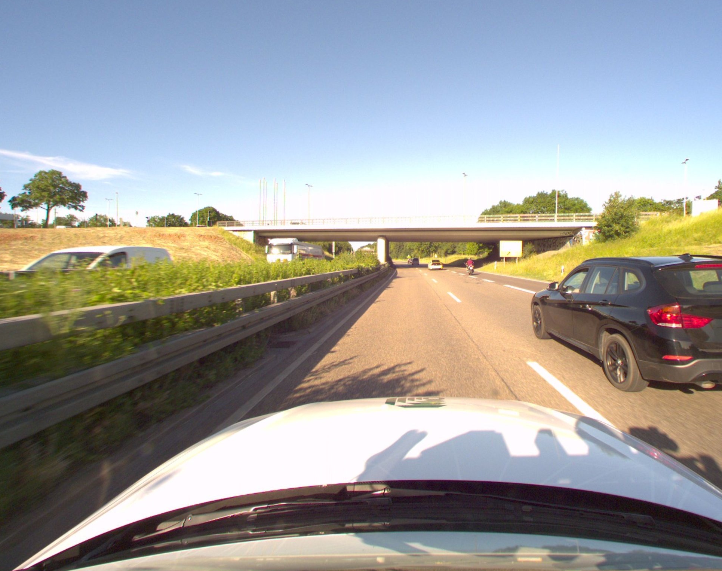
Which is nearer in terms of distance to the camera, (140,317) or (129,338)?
(129,338)

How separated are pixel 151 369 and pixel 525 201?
80297 millimetres

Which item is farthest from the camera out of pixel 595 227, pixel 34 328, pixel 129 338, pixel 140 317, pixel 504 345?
pixel 595 227

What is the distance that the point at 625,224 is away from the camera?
34.9m

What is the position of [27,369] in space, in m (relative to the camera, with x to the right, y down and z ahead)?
(-2.46, 0.61, 3.15)

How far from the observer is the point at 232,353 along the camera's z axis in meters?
5.40

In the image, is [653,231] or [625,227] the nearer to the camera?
[653,231]

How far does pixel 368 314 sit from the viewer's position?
10320mm

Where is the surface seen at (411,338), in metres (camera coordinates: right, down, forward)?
(1.01, 1.00, 7.07)

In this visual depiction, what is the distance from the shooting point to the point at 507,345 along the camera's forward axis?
6.05 metres

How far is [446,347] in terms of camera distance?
6.22m

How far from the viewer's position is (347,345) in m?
6.61

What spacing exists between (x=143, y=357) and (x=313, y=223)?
5840 cm

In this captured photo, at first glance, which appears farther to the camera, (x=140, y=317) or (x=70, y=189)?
(x=70, y=189)

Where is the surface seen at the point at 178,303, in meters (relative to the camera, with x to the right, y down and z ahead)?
(-2.04, 0.18, 4.48)

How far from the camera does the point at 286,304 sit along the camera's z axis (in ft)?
24.0

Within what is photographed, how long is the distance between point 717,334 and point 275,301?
7.05m

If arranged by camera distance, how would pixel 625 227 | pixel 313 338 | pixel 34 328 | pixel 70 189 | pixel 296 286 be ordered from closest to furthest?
pixel 34 328 → pixel 313 338 → pixel 296 286 → pixel 625 227 → pixel 70 189

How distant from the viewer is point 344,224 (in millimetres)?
57410

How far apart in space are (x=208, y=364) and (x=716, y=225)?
3370 cm

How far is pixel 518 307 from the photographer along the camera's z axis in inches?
419

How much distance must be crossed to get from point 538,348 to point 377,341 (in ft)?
9.30

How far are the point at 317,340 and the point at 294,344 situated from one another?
44cm
